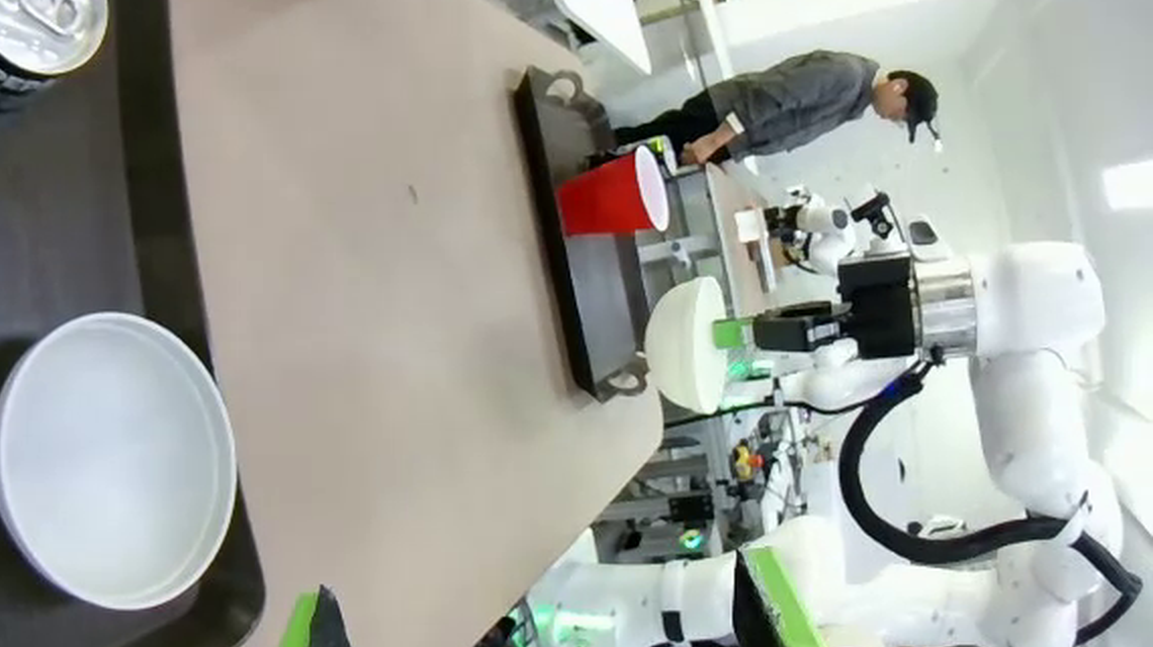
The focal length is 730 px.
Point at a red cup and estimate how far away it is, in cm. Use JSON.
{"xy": [619, 197], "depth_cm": 80.3}
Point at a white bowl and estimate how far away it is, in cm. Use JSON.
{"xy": [112, 449], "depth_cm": 29.6}
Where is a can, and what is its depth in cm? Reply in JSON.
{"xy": [17, 19], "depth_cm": 18.5}
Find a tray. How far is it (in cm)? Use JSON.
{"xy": [63, 223], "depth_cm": 30.0}
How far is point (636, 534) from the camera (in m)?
2.841
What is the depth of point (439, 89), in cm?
66.9
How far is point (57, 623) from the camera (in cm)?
25.8
